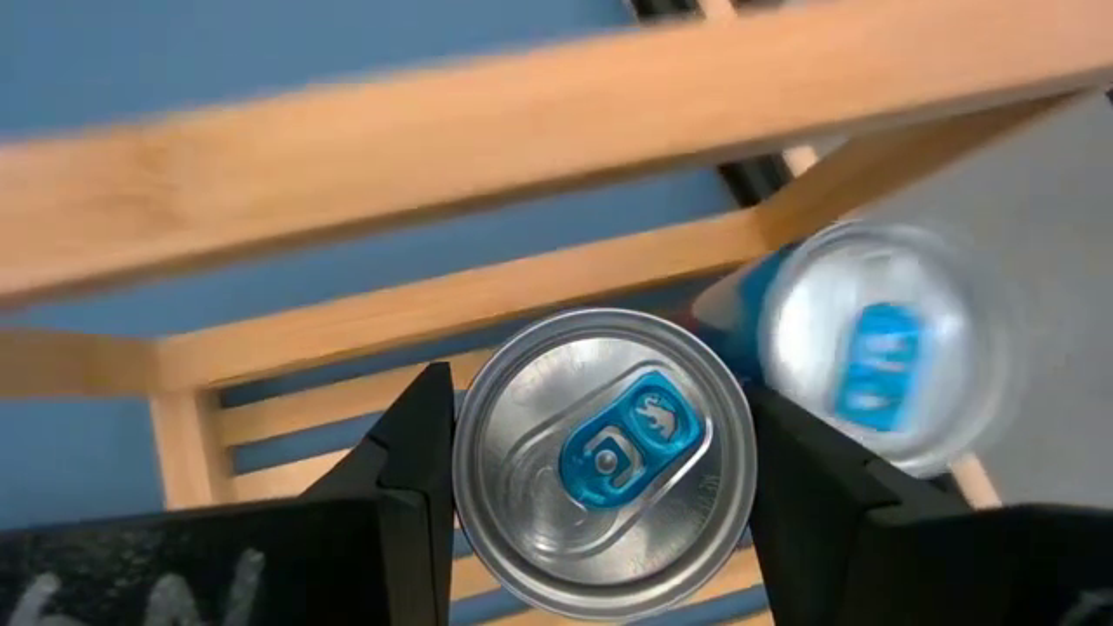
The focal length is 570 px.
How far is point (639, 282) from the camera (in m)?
0.22
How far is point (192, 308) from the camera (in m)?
0.26
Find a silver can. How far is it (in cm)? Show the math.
Pixel: (887, 338)
Opposite edges: (785, 265), (1010, 407)
Size in pixels = √((1010 − 785)² + (407 − 265)²) = 266 px
Real size ≈ 5.3 cm
Distance from the camera = focal length × real size ÷ size in pixels = 570 × 5.3 ÷ 266 = 11.4 cm
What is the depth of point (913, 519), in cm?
6.2
